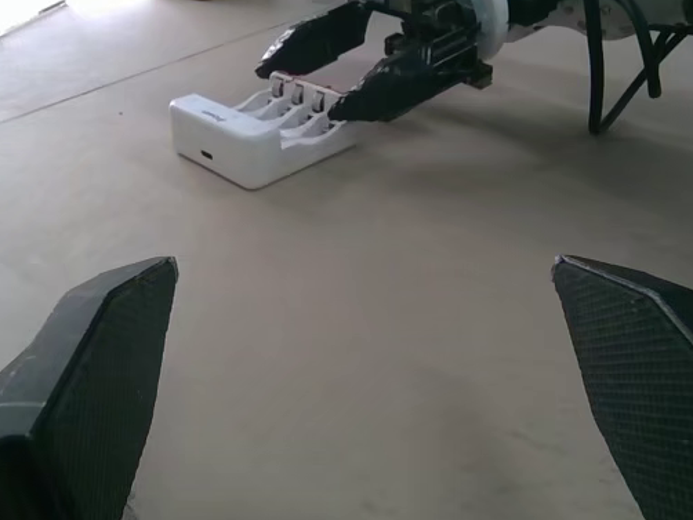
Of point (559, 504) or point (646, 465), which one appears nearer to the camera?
point (646, 465)

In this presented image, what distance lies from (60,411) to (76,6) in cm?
54.6

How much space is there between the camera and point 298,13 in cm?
50.9

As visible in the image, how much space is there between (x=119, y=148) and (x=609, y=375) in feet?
0.772

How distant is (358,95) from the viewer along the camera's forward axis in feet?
0.816

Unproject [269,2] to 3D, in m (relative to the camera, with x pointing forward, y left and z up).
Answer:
(0.542, 0.078, 0.264)

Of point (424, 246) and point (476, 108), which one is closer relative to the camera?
point (424, 246)

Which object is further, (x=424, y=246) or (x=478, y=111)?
(x=478, y=111)

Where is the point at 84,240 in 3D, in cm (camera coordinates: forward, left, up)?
(19.1, 9.5, 0.7)

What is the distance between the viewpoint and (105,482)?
0.068 meters

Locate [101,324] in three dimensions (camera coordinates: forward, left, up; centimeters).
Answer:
(6.9, 3.2, -0.8)

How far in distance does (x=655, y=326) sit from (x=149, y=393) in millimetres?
74

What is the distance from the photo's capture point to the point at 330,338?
0.526 ft

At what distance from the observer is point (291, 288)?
0.581 feet

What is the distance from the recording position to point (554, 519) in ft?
0.396

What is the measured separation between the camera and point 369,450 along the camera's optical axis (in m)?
0.132

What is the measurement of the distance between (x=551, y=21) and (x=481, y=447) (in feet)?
0.827

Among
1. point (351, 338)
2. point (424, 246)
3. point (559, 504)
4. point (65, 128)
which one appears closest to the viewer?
point (559, 504)

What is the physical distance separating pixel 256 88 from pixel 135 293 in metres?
0.272

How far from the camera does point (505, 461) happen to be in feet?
0.433

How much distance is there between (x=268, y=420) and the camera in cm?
13.5

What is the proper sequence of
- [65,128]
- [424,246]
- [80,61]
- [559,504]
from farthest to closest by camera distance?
[80,61] > [65,128] > [424,246] > [559,504]

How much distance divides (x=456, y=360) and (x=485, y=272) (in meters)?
0.046
